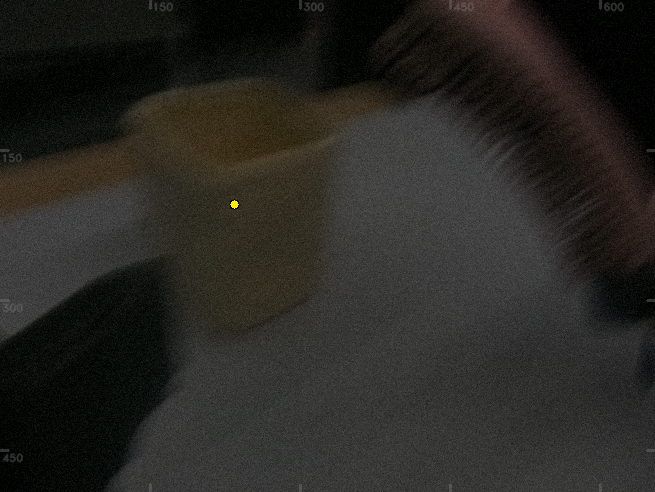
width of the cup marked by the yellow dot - 0.101 m
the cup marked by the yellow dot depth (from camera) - 0.210 m
